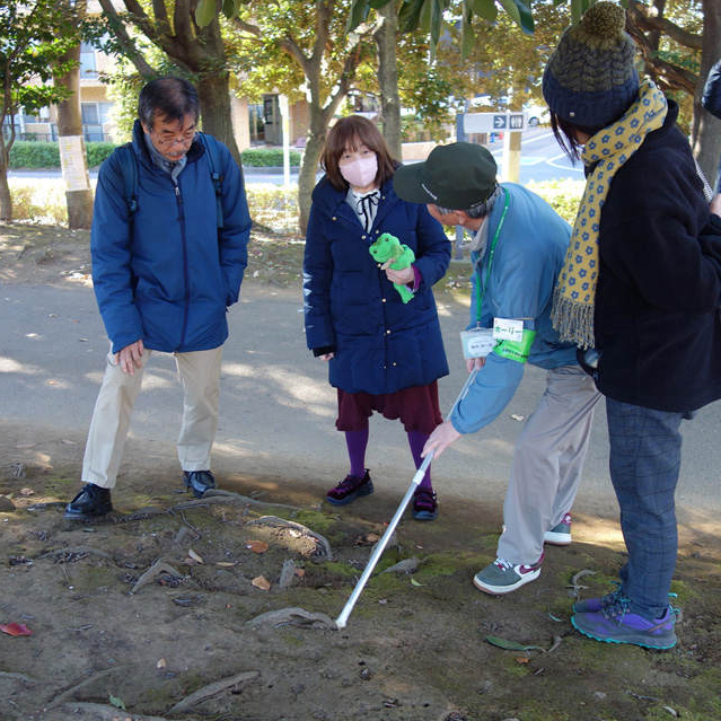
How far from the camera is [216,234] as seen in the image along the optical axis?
3.80 m

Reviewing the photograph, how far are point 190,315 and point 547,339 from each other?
173cm

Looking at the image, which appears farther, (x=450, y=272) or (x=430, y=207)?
(x=450, y=272)

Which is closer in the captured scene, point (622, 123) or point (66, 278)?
point (622, 123)

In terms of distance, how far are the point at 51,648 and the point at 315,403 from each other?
132 inches

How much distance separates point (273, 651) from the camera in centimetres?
258

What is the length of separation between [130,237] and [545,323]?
6.40 ft

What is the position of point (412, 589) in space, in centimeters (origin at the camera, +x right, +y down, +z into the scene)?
(21, 92, 317)

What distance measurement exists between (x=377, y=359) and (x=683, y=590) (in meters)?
1.65

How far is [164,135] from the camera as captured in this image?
3465 mm

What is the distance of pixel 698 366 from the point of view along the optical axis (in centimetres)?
249

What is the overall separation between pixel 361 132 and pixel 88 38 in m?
7.97

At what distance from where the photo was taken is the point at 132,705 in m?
2.30

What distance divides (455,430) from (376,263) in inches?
45.6

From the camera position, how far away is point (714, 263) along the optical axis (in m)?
2.32

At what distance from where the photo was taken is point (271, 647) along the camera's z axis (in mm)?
2604

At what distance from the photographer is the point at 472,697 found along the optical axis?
94.9 inches

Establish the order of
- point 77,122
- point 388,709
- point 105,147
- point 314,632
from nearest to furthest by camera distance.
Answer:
point 388,709 → point 314,632 → point 77,122 → point 105,147

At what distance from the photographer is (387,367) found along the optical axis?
380 cm

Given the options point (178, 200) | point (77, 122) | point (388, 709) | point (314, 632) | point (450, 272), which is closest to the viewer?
point (388, 709)

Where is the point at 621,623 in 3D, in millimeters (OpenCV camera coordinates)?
(910, 918, 2749)

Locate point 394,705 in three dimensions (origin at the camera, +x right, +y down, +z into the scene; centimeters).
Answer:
(10, 102, 233)
